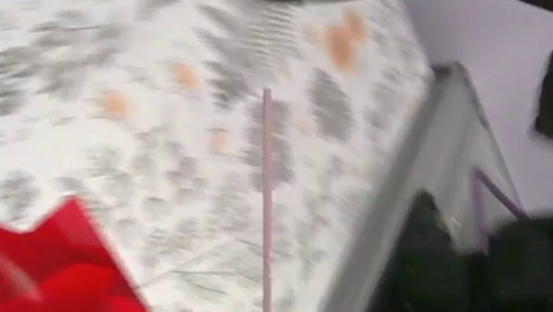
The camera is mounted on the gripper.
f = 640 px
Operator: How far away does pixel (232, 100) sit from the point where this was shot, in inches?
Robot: 15.9in
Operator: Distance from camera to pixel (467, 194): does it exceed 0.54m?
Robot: Yes
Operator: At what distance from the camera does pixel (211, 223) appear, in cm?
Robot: 37.1cm
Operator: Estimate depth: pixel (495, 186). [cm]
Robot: 76.7cm
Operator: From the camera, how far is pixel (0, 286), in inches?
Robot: 10.3in
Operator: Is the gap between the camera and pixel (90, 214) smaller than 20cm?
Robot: No
